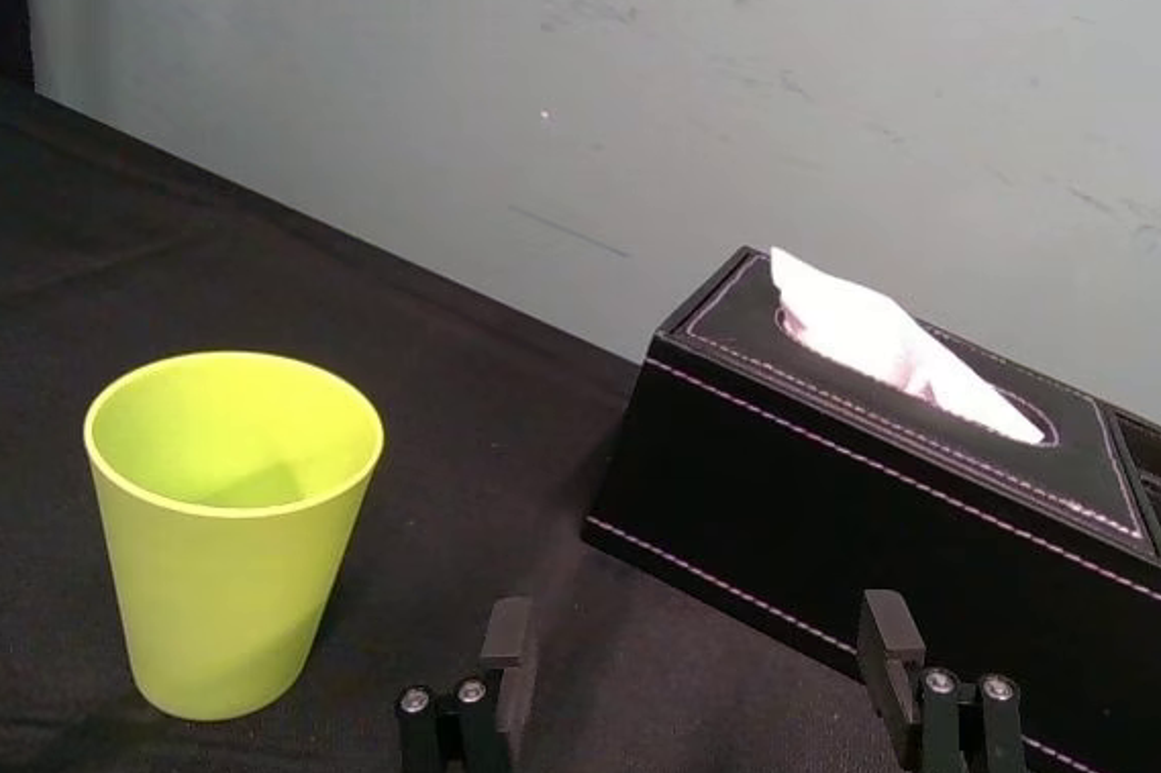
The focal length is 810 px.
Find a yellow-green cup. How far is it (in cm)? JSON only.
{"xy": [233, 459], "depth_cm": 21.7}
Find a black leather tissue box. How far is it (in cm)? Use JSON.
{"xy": [1102, 563], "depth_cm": 24.5}
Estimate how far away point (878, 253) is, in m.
0.63
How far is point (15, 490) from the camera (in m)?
0.25
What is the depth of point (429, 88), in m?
0.71
